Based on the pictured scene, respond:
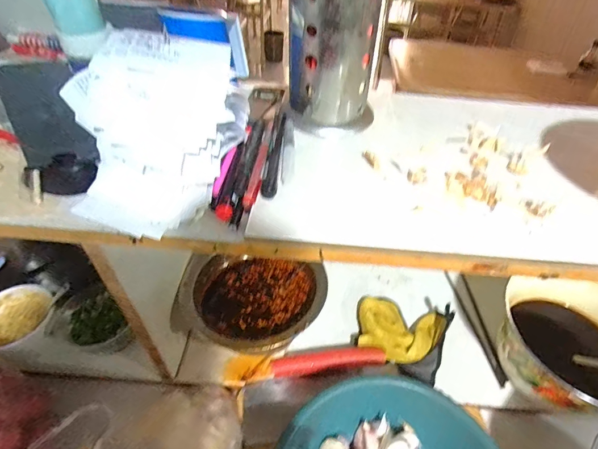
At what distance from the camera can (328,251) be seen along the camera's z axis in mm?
326

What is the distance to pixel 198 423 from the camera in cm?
46.8

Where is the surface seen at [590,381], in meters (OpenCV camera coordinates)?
(0.467, 0.250, 0.549)

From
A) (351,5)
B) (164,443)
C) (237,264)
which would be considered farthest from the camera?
(237,264)

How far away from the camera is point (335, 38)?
0.378 m

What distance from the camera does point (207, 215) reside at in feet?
1.124

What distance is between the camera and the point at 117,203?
343mm

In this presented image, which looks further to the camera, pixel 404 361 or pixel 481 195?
pixel 404 361

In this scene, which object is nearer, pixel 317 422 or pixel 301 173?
pixel 301 173

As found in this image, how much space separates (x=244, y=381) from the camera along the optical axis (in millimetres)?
559

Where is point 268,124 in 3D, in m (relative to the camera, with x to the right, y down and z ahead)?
(-0.036, -0.121, 0.443)

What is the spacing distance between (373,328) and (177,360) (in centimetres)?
31.1

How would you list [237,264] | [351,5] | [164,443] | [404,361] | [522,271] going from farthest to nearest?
[237,264] > [404,361] > [164,443] > [351,5] > [522,271]

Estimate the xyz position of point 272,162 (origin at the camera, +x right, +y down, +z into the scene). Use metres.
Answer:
(-0.025, -0.064, 0.376)

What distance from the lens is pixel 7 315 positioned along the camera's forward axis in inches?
23.95

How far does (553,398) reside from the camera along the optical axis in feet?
1.547

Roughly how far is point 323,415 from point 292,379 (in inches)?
4.34

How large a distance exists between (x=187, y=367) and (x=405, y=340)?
34.5 centimetres

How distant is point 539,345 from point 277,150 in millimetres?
570

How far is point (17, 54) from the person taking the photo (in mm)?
476

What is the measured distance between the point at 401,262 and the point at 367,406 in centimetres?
27.0

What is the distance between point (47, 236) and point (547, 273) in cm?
45.2

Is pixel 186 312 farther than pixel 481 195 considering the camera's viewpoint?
Yes
